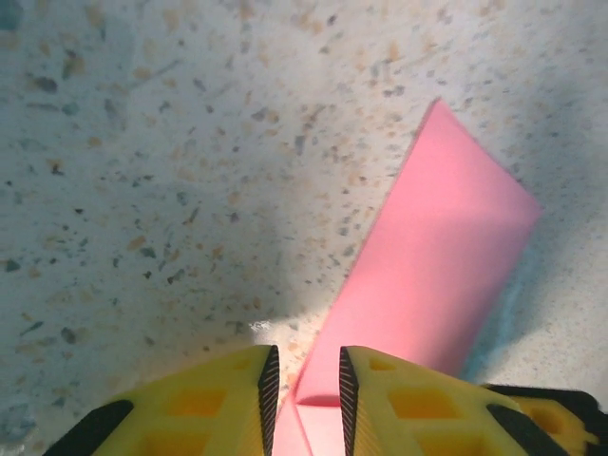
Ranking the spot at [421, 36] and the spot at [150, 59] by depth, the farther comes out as the spot at [421, 36].
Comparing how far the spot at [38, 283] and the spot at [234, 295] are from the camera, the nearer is the spot at [38, 283].
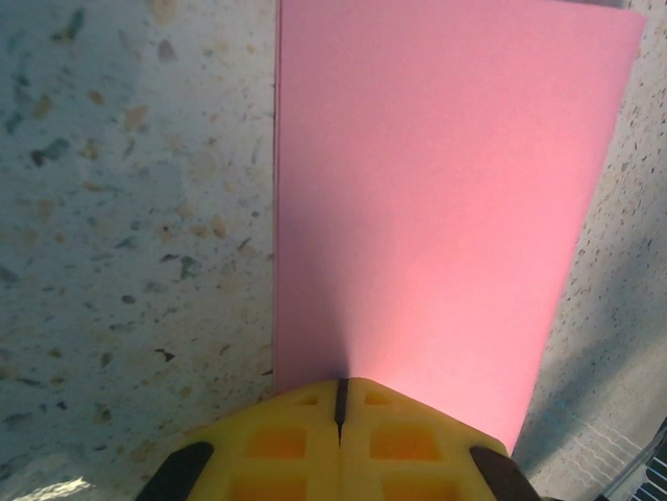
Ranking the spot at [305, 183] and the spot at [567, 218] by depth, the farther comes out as the spot at [567, 218].
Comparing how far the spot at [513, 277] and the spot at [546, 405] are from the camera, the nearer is the spot at [513, 277].
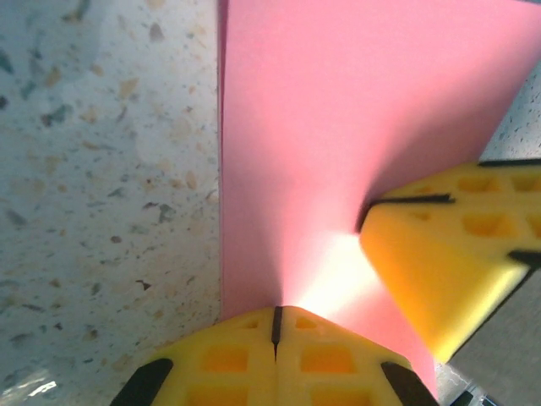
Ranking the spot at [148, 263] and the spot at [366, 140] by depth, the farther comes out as the spot at [366, 140].
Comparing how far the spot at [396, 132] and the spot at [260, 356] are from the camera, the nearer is the spot at [260, 356].
